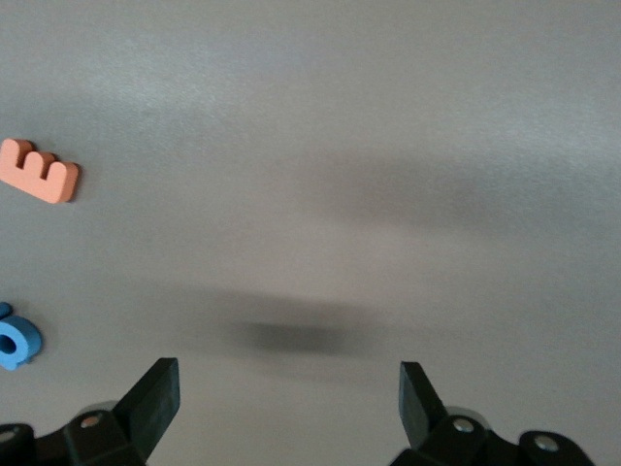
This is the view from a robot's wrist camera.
1. Has the blue letter near (15, 339) got more than 10in of space between it and the camera?
no
2. depth of pixel (70, 352)
7.8in
3. Please tell me whether pixel (411, 179) or pixel (513, 436) is farther from the camera.
pixel (513, 436)
4. Pixel (232, 171) is how far from the camera?
6.8in
5. Compute the depth of pixel (113, 90) in camera coordinates.
6.6in
6. What's the camera's distance to pixel (347, 324)?
7.3in
